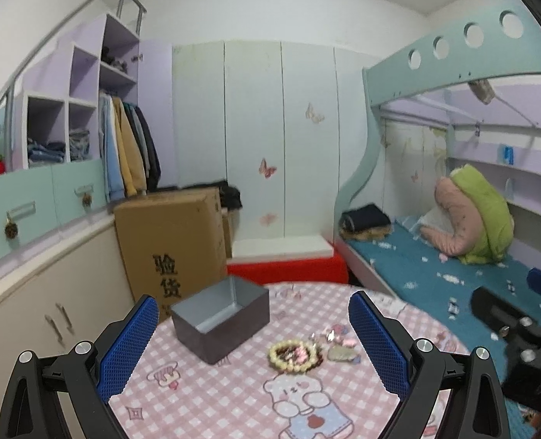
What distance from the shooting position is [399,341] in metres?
0.07

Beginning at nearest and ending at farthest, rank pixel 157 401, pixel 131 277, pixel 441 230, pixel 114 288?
pixel 157 401 < pixel 114 288 < pixel 131 277 < pixel 441 230

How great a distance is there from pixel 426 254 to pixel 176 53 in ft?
7.05

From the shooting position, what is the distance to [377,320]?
83 millimetres

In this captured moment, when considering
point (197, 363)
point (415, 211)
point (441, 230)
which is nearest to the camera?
point (197, 363)

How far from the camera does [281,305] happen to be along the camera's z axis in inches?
17.48

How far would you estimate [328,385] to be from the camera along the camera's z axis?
0.840ft

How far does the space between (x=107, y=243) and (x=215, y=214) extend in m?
0.51

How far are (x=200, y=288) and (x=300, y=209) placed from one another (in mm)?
959

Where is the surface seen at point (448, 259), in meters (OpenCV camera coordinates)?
(1.108, 0.223, 1.160)

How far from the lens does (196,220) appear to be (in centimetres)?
91.2

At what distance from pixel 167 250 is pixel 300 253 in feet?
2.66

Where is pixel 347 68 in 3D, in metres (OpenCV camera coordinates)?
(0.595, -1.130, 1.468)

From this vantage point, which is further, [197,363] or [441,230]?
[441,230]

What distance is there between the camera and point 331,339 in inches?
13.48

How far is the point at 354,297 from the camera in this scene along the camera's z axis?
105 millimetres

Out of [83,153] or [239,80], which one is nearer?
[83,153]

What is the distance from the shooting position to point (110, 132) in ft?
3.03

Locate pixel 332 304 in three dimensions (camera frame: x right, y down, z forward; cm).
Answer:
(12.4, 16.5, 44.0)

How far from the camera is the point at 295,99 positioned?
1.51 meters

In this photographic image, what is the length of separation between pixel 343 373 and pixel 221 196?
3.919 ft

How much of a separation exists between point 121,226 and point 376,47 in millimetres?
2179

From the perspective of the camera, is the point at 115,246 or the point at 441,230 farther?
the point at 441,230
